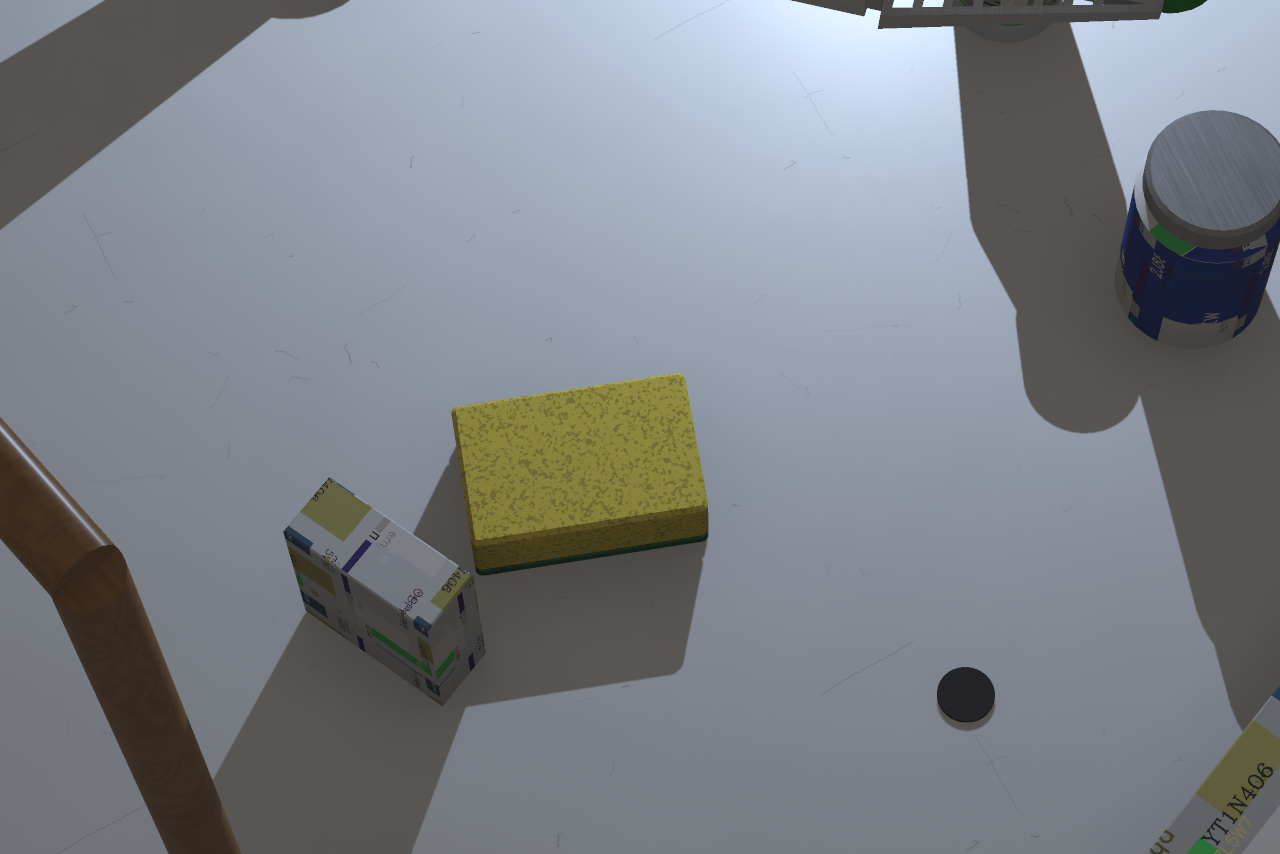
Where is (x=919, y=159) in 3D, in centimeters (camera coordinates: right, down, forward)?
(12.6, -12.0, 159.0)

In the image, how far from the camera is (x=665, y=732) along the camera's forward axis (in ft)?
4.850

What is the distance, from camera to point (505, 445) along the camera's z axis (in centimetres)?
149.6

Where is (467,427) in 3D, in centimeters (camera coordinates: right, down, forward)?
(-7.3, 0.0, 150.0)

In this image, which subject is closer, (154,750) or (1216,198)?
(154,750)

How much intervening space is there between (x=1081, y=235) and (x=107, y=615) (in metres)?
0.686

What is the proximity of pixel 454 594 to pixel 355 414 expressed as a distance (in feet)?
0.517

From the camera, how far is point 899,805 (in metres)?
1.463

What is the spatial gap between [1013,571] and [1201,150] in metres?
0.195

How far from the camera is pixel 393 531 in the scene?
1424 millimetres

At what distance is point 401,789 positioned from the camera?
1.470 m

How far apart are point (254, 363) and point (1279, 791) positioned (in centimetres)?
48.0

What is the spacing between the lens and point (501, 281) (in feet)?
5.147

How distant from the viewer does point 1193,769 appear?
1467 mm

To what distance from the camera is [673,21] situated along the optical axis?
1623 mm

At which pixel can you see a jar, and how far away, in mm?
[1201, 230], 1452 mm

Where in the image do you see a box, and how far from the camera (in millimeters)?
(386, 591), 1413 millimeters

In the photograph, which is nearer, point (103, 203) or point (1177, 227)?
point (1177, 227)

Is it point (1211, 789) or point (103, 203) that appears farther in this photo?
point (103, 203)
